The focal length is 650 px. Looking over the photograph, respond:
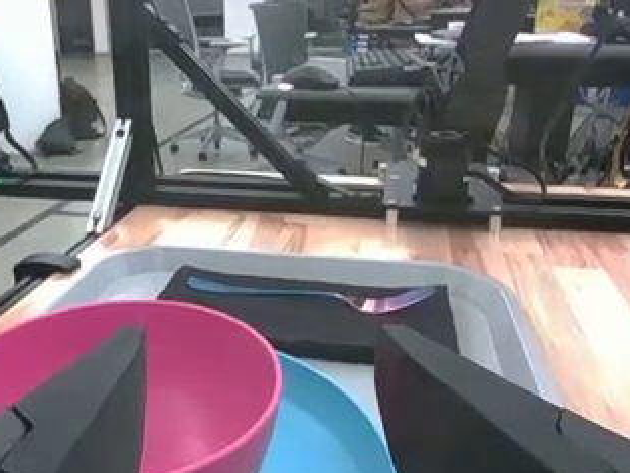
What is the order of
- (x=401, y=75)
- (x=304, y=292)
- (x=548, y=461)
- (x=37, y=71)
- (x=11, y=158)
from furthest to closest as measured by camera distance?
(x=37, y=71) → (x=401, y=75) → (x=11, y=158) → (x=304, y=292) → (x=548, y=461)

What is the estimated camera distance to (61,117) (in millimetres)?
4286

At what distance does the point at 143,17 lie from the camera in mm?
728

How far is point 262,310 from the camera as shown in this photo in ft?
1.72

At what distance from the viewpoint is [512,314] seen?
19.79 inches

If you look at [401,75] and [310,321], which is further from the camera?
[401,75]

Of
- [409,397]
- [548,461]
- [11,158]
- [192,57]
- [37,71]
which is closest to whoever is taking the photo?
[548,461]

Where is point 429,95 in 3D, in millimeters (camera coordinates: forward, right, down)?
(731, 118, -151)

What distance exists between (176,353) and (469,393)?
28.8 cm

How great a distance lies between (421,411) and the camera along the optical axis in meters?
0.09

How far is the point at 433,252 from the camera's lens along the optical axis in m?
0.68

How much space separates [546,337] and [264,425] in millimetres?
320

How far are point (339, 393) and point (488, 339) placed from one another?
173mm

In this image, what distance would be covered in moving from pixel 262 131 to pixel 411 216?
192 mm

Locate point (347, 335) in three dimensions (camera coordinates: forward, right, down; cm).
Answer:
(49.5, 2.2, 7.3)

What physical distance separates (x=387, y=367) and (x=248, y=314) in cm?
41.8

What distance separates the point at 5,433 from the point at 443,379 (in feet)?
0.18

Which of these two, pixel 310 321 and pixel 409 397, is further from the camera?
pixel 310 321

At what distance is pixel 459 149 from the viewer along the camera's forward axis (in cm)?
74.1

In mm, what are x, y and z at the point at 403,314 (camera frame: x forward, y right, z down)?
(522, 65, 60)

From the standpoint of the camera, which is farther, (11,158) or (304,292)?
(11,158)

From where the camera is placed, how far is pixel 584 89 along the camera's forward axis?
1273 mm

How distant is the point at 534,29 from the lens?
144.2 cm
